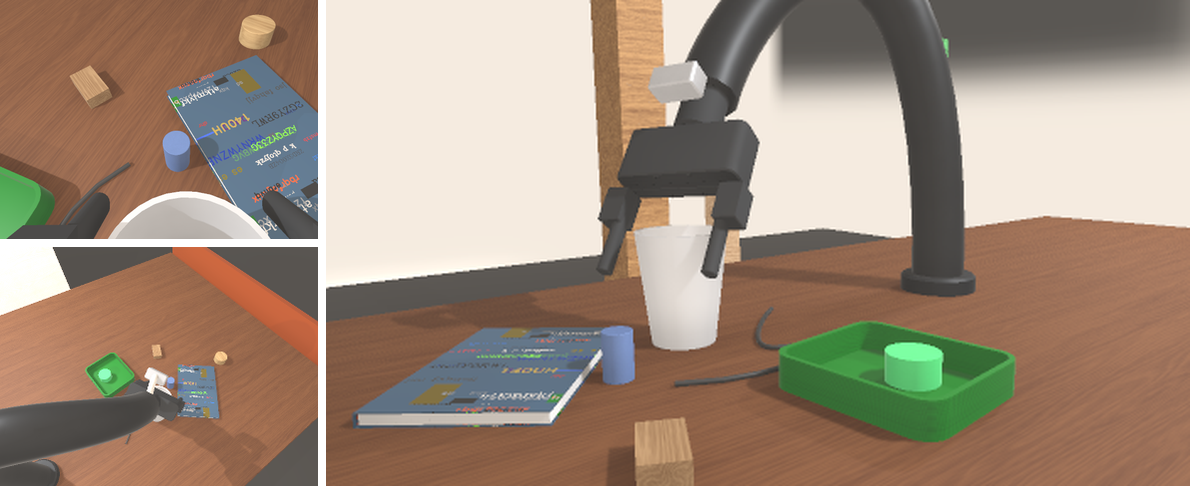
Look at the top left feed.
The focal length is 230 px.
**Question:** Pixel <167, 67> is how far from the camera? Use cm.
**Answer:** roughly 31.2 cm

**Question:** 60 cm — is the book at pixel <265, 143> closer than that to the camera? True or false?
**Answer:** true

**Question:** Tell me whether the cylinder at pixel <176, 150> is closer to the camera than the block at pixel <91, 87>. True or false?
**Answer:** true

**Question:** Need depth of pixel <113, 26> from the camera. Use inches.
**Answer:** roughly 14.8 in

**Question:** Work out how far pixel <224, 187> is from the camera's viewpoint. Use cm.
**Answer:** roughly 21.6 cm

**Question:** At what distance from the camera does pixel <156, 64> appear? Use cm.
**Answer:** roughly 31.7 cm

